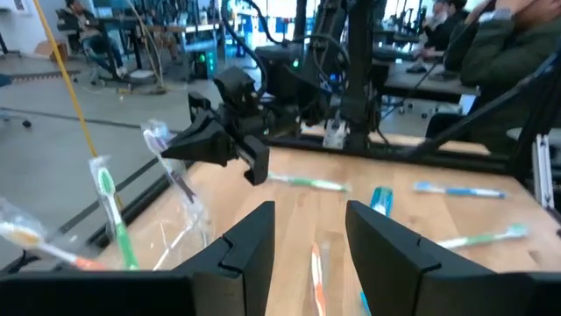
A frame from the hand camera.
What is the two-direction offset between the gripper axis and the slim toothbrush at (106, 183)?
21.1cm to the left; 7.8cm down.

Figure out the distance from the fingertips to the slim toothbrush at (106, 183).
29.8cm.

